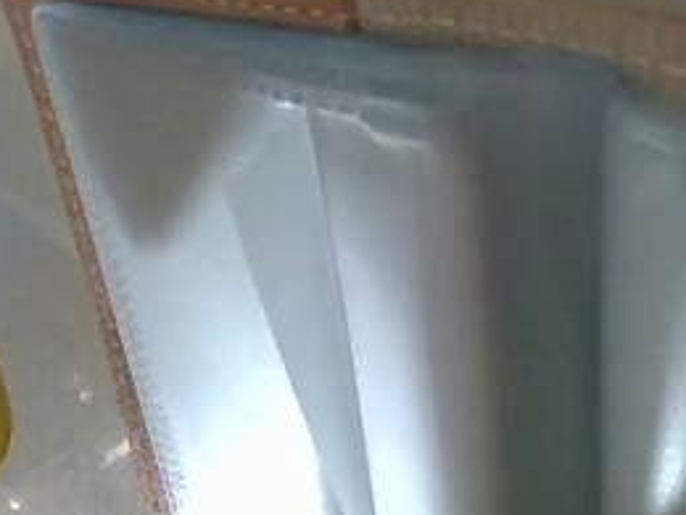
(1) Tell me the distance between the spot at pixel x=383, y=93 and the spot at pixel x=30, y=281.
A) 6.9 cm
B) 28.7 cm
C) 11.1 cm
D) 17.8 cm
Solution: C
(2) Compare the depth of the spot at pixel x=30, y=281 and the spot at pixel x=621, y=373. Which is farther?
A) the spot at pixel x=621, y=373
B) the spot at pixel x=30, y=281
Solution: B
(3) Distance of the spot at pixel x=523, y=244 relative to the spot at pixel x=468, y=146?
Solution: 0.8 cm
